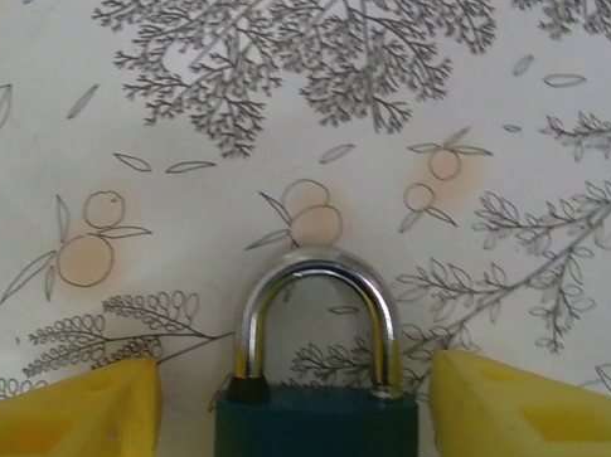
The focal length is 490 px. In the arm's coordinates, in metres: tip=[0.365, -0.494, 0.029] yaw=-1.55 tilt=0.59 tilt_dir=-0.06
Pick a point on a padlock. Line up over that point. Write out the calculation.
Padlock: at (291, 443)
Where the gripper would land: (295, 379)
Gap right in the image ≈ -0.001 m
Gap up in the image ≈ -0.009 m
Image right, in the arm's axes = (cos(yaw), sin(yaw)) = (cos(-1.55), sin(-1.55)) = (0.021, -1.000)
Image up, in the arm's axes = (-sin(yaw), cos(yaw)) = (1.000, 0.021)
Move = gap right × image right + gap up × image up = -0.001 × (0.021, -1.000) + (-0.009) × (1.000, 0.021) = (-0.009, 0.001) m
Target = tip + move = (0.365, -0.494) + (-0.009, 0.001) = (0.356, -0.493) m
Distance to move = √((-0.009)² + 0.001²) = 0.009 m
Lined up before the move (within 0.02 m)? 0.009 < 0.02, so yes
